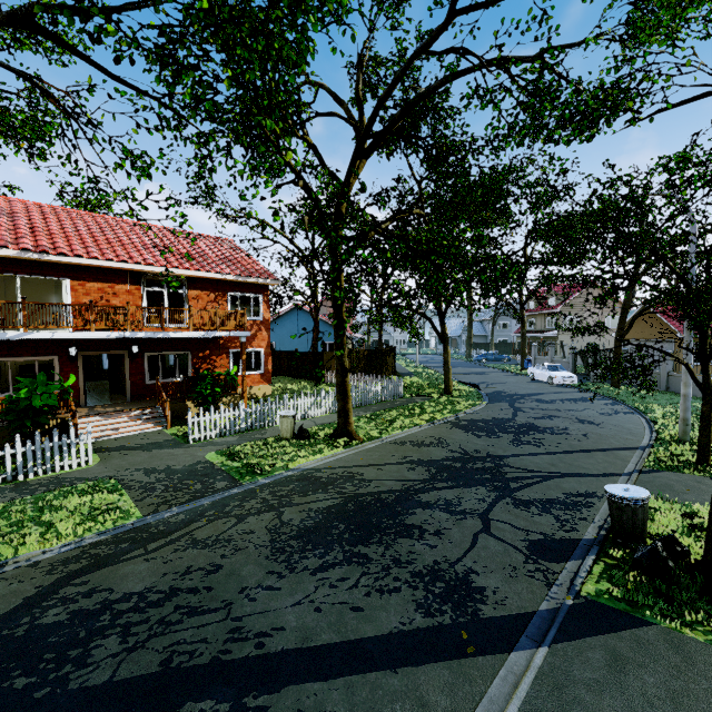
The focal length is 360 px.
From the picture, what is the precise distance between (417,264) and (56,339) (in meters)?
14.1

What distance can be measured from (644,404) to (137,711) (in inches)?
891

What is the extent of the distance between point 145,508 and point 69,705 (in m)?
4.56

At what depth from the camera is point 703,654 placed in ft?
13.6

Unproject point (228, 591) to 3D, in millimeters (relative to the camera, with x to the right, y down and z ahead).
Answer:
(-1913, 3534, 5348)

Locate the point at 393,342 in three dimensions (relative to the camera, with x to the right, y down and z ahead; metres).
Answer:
(7.98, -2.98, 76.19)

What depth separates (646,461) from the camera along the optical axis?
10.5 meters

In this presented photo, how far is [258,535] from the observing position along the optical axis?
6.84 meters

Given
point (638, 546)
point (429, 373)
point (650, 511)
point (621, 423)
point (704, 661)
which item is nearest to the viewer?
point (704, 661)

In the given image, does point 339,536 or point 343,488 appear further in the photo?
point 343,488

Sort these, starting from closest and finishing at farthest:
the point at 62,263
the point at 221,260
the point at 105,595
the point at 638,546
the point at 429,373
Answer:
the point at 105,595 < the point at 638,546 < the point at 62,263 < the point at 221,260 < the point at 429,373

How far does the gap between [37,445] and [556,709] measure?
12.1 m

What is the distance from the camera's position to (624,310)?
882 inches

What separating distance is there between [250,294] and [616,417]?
18.9 meters

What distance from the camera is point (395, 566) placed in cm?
588

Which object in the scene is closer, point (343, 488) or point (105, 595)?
point (105, 595)

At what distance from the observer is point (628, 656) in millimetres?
4172

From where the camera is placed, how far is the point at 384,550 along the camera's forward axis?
249 inches

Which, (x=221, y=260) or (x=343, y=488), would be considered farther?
(x=221, y=260)

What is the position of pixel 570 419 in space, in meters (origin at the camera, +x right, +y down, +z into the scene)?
(9.39, 2.80, 15.60)

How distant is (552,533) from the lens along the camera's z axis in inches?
269

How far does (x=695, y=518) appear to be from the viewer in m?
6.94

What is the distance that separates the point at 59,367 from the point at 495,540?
16.3 m
